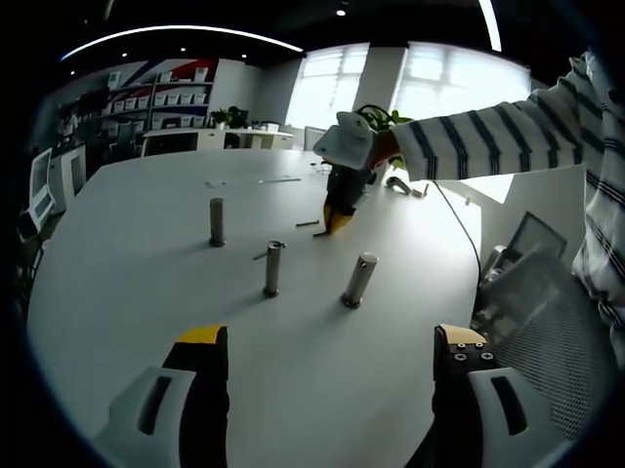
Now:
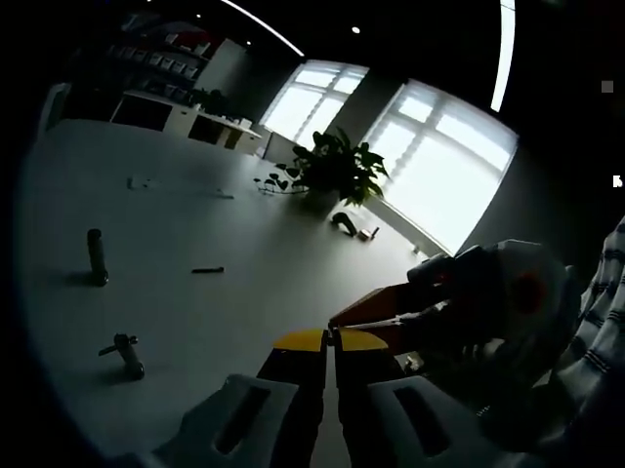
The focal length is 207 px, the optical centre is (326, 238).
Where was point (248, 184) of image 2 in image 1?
[305, 169]
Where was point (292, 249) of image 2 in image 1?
[363, 205]
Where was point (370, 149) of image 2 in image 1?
[400, 115]
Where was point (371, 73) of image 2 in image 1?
[373, 47]
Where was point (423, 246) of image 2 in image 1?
[473, 197]
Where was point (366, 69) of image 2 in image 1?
[367, 45]
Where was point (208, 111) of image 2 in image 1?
[233, 127]
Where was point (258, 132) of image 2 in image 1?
[288, 131]
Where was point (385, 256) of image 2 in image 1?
[441, 206]
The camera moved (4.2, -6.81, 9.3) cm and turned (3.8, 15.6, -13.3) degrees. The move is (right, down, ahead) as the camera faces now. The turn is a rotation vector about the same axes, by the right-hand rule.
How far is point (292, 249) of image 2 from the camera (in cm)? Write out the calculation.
Match in image 1: (363, 205)
Lens distortion: small
Without the rotation = (363, 205) rotated by (-3.8, -15.6, 13.3) degrees = (311, 222)
Shift in y = 222 - 249 = -27 px
Pixels from centre = 222 - 238 = -16 px
Depth = (focal length · move down - pixels from centre · move ahead) / shift = (207 · (-6.81) - (-16) · 9.3) / (-27) = (-1409.67 - (-148.8)) / (-27) = -1260.87 / (-27) = 46.7 cm
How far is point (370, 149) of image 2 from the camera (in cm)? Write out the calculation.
Match in image 1: (400, 115)
Lens distortion: too large to triangulate
Estimated depth ≈ 249.6 cm
